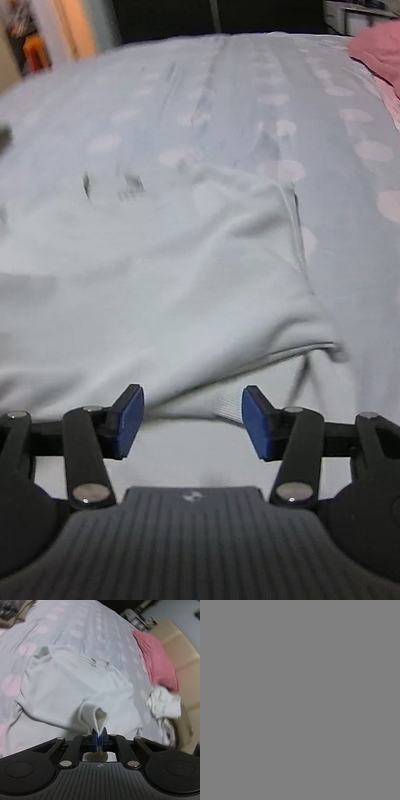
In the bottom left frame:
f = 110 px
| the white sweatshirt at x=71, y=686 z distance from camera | 36 centimeters. |
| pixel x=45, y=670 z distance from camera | 32 centimeters. |
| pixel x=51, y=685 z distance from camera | 31 centimeters. |
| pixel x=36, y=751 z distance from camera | 7 centimeters. |
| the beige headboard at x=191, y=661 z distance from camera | 88 centimeters. |
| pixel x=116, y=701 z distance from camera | 46 centimeters. |
